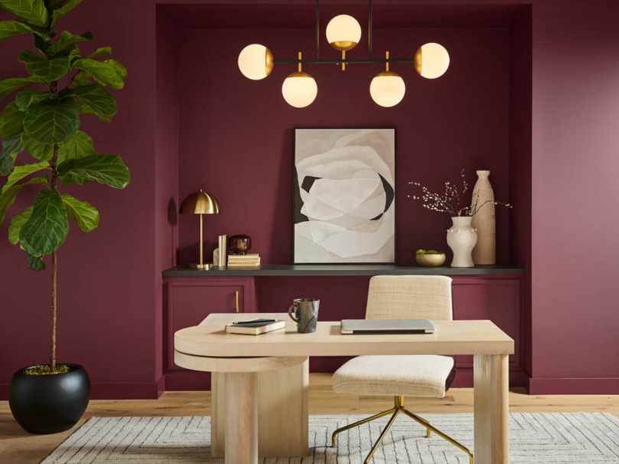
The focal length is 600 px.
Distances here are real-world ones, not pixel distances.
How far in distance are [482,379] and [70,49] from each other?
281 cm

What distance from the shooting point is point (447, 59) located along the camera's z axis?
7.90ft

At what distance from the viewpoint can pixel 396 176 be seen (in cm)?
461

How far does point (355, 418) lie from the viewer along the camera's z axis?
3.52 meters

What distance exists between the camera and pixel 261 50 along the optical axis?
2.46 m

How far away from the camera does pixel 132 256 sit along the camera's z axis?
159 inches

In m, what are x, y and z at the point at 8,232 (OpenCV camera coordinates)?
(-1.95, 0.00, 4.01)

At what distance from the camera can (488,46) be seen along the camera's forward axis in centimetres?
453

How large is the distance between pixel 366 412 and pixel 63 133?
2322mm

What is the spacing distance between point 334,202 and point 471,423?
194cm

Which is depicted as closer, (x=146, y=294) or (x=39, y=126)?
(x=39, y=126)

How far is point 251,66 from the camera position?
2.46 m

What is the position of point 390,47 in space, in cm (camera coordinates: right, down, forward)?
(62, -141, 458)

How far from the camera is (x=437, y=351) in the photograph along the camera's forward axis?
7.36ft

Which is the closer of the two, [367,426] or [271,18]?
[367,426]

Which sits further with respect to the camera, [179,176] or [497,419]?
[179,176]

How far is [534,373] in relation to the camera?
13.0 ft

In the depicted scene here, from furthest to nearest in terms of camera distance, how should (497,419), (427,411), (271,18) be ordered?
(271,18), (427,411), (497,419)

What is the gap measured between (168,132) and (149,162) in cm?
43

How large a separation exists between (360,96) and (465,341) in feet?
9.09

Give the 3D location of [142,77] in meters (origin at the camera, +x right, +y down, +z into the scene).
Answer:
(-1.10, -1.02, 4.04)

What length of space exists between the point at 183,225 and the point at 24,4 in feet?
6.31

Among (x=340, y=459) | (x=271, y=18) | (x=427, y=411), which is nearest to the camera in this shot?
(x=340, y=459)
